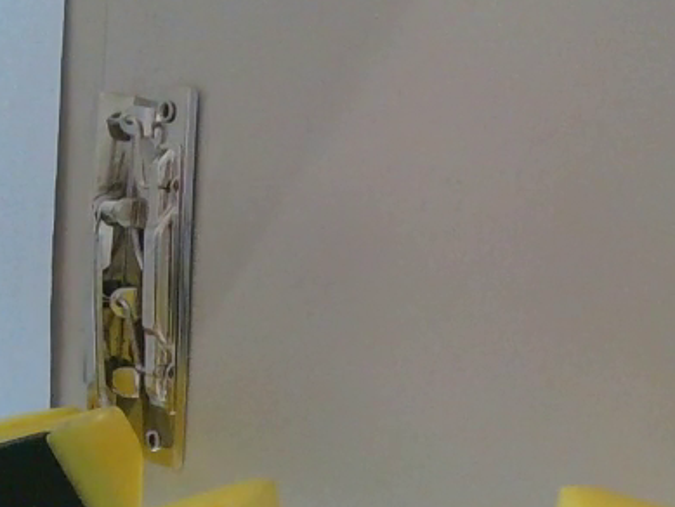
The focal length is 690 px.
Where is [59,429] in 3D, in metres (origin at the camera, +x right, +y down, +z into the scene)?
(-0.057, 0.036, 0.147)

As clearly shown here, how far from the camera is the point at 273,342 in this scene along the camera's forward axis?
0.162 metres

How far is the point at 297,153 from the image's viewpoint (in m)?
0.157

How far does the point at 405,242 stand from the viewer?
0.443 feet

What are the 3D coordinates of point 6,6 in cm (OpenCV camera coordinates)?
(-12.1, -9.1, 26.5)

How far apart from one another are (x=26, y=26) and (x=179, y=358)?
0.469 ft

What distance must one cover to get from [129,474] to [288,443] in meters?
0.037

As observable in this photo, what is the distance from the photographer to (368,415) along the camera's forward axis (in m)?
0.141

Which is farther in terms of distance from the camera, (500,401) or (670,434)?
(500,401)

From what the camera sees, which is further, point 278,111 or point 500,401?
point 278,111

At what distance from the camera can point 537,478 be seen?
115mm

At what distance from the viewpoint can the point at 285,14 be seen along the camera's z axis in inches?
6.29

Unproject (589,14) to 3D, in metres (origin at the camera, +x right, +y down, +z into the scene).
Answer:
(0.042, -0.040, 0.109)

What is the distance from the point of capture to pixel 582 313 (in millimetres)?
109

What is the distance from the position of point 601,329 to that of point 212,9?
0.418 ft

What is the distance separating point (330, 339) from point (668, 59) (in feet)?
0.284

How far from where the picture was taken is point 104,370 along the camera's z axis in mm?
214

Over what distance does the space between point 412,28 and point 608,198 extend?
0.054 meters

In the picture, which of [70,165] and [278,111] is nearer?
[278,111]

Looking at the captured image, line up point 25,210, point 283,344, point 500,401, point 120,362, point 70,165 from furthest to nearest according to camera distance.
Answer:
point 25,210
point 70,165
point 120,362
point 283,344
point 500,401

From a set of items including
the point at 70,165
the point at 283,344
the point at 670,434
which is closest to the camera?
the point at 670,434

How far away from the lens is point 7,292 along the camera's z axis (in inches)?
10.32

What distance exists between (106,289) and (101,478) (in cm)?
7.7
